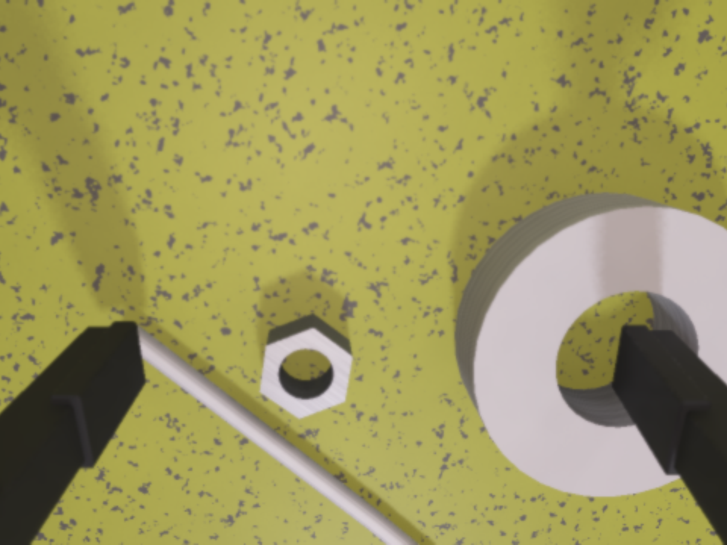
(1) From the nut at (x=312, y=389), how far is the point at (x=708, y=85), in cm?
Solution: about 11.3 centimetres
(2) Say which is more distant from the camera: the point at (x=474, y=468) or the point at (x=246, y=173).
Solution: the point at (x=474, y=468)
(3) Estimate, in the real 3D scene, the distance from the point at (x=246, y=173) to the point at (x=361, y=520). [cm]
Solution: about 9.0 centimetres
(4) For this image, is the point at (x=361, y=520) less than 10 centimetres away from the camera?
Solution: no
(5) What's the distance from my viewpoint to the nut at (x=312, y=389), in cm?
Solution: about 14.9 centimetres
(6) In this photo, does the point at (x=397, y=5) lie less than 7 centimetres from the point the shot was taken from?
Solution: no
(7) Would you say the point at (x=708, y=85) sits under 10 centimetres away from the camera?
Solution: no
